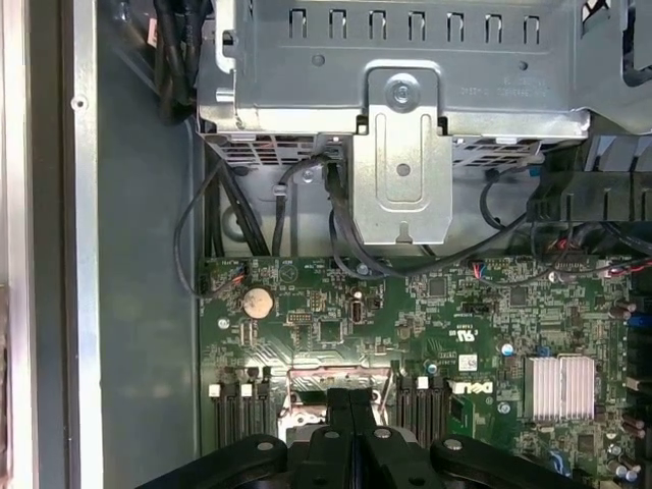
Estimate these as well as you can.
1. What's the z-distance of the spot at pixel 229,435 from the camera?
270 mm
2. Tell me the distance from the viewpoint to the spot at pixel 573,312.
284 mm
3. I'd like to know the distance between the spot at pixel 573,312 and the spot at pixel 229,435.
253 mm
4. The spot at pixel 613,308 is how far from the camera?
284 mm
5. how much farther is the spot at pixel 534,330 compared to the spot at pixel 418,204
90 mm
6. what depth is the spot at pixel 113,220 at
146 mm
